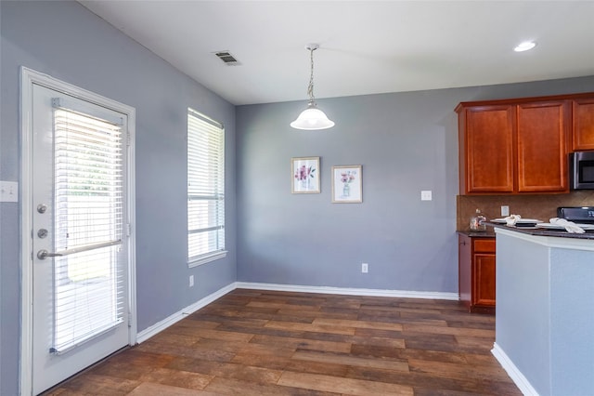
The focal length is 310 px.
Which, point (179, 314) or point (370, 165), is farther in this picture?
point (370, 165)

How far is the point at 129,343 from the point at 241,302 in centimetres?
144

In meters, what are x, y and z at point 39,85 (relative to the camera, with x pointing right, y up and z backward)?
(-1.64, 0.71, -1.99)

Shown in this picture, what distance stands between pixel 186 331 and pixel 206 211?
1455mm

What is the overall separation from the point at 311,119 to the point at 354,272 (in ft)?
7.74

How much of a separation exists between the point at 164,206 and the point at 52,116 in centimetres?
128

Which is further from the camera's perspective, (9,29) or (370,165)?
(370,165)

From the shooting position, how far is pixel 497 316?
2596mm

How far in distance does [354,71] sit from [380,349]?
2.77 m

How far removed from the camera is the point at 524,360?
80.6 inches

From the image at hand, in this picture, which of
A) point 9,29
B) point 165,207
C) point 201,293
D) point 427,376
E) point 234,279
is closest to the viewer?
point 9,29

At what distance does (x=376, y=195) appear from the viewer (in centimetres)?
418

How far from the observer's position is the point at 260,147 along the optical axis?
4.58 metres

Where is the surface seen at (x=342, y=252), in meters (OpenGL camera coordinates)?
(0.63, -0.74, -4.28)

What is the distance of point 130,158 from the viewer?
269 centimetres

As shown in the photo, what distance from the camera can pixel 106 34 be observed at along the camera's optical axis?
8.14ft

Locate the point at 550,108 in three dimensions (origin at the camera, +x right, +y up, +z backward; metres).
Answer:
(2.79, 0.99, -3.45)

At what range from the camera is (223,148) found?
14.2 feet

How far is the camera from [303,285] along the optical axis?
14.5 ft

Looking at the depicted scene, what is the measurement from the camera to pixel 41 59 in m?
2.00

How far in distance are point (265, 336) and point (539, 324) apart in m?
2.11

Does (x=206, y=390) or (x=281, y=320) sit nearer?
(x=206, y=390)

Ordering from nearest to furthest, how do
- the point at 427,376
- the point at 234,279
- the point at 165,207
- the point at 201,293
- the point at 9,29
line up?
the point at 9,29 → the point at 427,376 → the point at 165,207 → the point at 201,293 → the point at 234,279
